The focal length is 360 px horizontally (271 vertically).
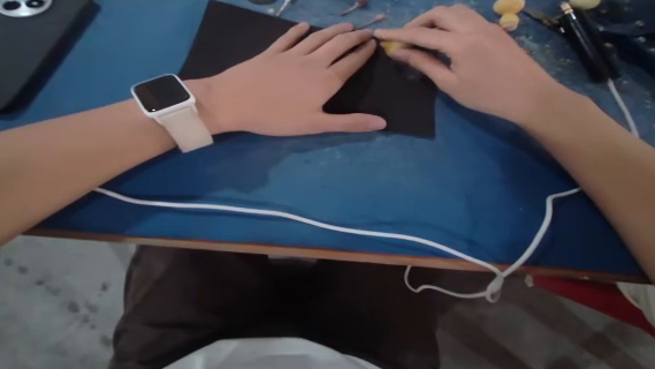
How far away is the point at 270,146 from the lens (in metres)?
0.280

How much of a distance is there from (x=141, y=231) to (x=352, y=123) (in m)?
0.188

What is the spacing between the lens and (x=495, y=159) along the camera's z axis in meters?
0.315

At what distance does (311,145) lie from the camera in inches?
11.33

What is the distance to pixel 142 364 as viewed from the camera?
0.459 meters

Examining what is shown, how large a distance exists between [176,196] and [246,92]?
0.367 ft

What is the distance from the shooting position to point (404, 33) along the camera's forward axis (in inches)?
10.90

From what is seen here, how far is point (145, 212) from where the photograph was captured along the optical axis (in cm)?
25.9

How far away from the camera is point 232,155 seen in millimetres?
272

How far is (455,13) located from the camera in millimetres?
272

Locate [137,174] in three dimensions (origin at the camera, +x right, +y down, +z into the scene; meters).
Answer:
(-0.139, -0.012, 0.259)

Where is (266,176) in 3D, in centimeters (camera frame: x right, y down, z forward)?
(-4.8, -1.0, 27.5)

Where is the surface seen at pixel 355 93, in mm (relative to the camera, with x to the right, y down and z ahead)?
(24, -107, 300)

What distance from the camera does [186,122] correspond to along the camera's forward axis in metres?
0.216

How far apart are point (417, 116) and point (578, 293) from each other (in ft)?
4.074
